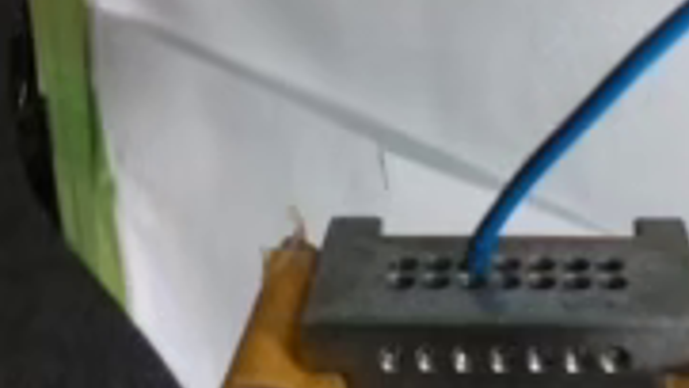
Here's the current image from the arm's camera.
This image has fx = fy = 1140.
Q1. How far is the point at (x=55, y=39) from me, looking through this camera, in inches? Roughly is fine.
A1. approx. 25 inches

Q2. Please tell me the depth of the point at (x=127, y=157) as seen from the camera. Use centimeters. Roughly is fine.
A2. approx. 64 centimeters

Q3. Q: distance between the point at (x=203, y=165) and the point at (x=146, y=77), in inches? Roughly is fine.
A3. approx. 2 inches

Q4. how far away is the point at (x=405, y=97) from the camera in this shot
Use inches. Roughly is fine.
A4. approx. 20 inches

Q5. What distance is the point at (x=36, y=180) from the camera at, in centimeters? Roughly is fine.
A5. approx. 71 centimeters

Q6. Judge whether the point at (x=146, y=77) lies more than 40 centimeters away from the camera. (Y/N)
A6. Y

